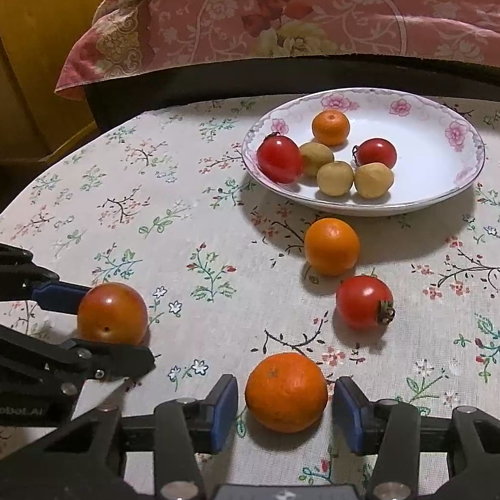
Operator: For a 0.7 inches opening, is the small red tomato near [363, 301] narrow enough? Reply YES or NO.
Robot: NO
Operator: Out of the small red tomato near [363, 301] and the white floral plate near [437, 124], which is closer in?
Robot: That would be the small red tomato.
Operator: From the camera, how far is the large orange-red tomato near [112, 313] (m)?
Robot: Its depth is about 0.174 metres.
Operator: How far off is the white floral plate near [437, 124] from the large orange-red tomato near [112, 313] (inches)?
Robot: The distance is about 11.1 inches.
